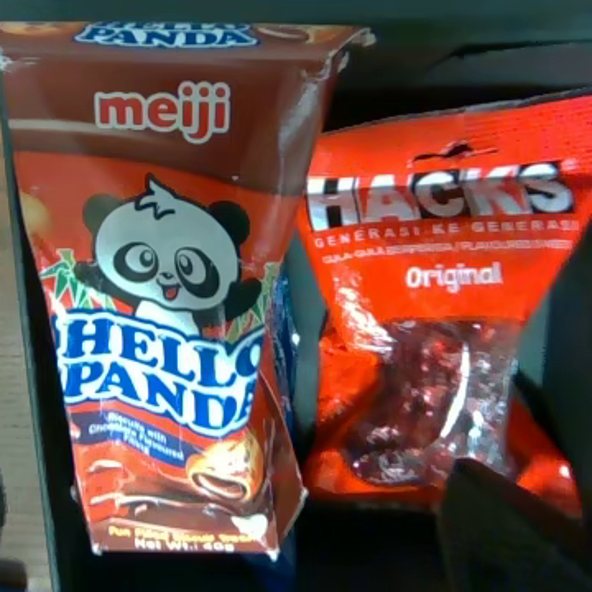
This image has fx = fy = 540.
What's the approach-axis offset to the panda packet @ x=165, y=112 from the fingertips?
(A) 4 inches
(B) 1 inch
(C) 2 inches
(D) 8 inches
Answer: B
